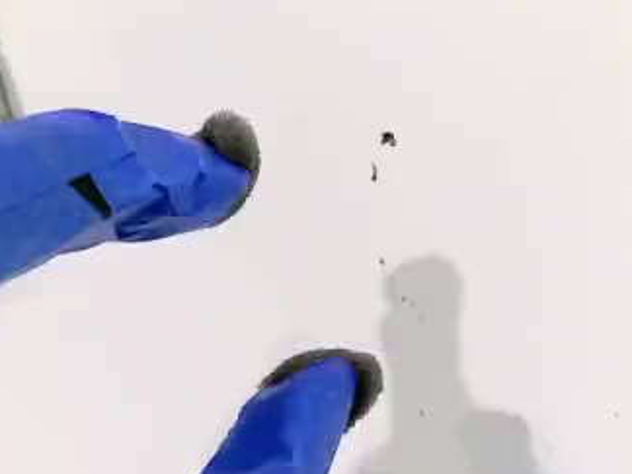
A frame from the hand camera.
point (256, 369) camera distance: 0.222 m
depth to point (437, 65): 0.199 m
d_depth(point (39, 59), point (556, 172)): 0.079 m
